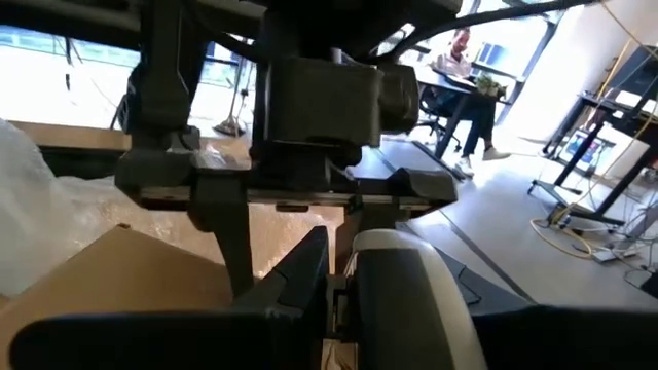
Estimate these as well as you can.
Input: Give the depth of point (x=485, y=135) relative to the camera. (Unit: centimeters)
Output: 329.5 cm
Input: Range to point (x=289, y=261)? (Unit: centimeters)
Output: 7.8 cm
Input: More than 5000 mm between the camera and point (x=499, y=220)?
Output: no
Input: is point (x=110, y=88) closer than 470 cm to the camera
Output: yes
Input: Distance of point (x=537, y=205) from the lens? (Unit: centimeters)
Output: 313.0 cm
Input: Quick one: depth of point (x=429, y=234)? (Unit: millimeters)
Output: 2231 mm
